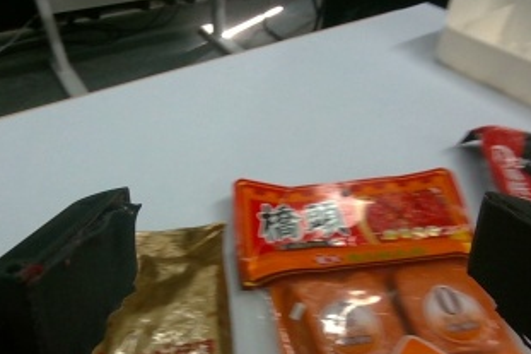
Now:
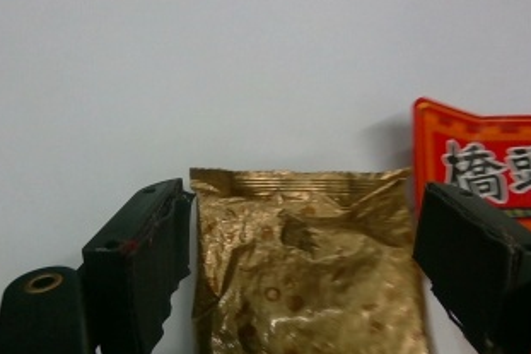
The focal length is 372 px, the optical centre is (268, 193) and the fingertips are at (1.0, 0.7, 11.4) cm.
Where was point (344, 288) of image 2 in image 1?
[171, 294]
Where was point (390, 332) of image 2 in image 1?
[196, 316]
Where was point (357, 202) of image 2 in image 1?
[193, 246]
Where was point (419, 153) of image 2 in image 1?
[238, 213]
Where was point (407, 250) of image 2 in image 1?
[214, 268]
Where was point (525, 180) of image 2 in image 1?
[314, 224]
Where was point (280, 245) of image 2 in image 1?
[139, 276]
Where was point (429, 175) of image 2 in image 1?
[246, 226]
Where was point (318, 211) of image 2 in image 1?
[167, 253]
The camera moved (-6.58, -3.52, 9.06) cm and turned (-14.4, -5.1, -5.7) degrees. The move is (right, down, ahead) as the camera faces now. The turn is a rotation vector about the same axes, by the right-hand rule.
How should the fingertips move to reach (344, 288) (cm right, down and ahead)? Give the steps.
Same point in image 1: (171, 294)
Lens distortion: small
With the camera's turn undone = (171, 294) rotated by (14.4, 5.1, 5.7) degrees = (204, 189)
Parallax in x = 204 - 344 = -140 px
Pixels from centre = 204 - 268 = -64 px
Depth = (focal length * move right - pixels from centre * move ahead) / parallax = (372 * (-6.58) - (-64) * 9.06) / (-140) = (-2447.76 - (-579.84)) / (-140) = -1867.92 / (-140) = 13.3 cm
Right of the camera = (x - centre x) * depth / focal length = (344 - 268) * 13.3 / 372 = 2.7 cm
Down from the camera = (y - centre y) * depth / focal length = (288 - 193) * 13.3 / 372 = 3.4 cm
Offset = (right, down, depth) - fingertips = (2.7, 3.4, 13.3) - (1.0, 0.7, 11.4) = (1.7, 2.7, 1.9) cm
Between the fingers? no
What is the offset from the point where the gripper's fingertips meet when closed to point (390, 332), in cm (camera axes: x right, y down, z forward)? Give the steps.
Same point in image 1: (196, 316)
Lens distortion: small
With the camera's turn undone = (196, 316) rotated by (14.4, 5.1, 5.7) degrees = (226, 212)
Parallax in x = 226 - 390 = -164 px
Pixels from centre = 226 - 268 = -42 px
Depth = (focal length * move right - pixels from centre * move ahead) / parallax = (372 * (-6.58) - (-42) * 9.06) / (-164) = (-2447.76 - (-380.52)) / (-164) = -2067.24 / (-164) = 12.6 cm
Right of the camera = (x - centre x) * depth / focal length = (390 - 268) * 12.6 / 372 = 4.1 cm
Down from the camera = (y - centre y) * depth / focal length = (332 - 193) * 12.6 / 372 = 4.7 cm
Offset = (right, down, depth) - fingertips = (4.1, 4.7, 12.6) - (1.0, 0.7, 11.4) = (3.1, 4.0, 1.2) cm
Between the fingers? no
